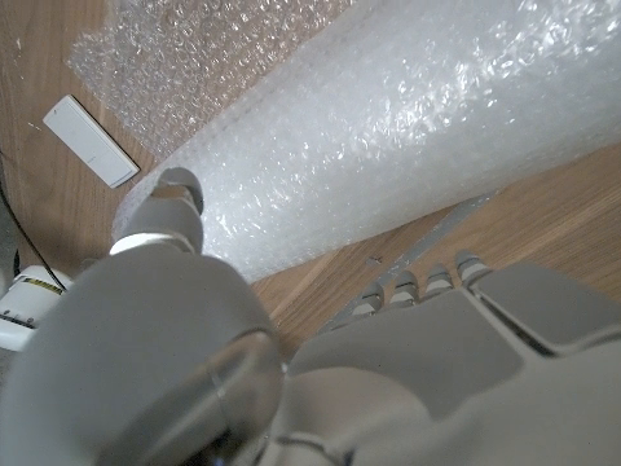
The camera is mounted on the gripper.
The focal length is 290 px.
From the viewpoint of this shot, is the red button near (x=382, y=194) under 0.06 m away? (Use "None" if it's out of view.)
None

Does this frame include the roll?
Yes

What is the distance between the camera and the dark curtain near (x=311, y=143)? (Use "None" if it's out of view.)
None

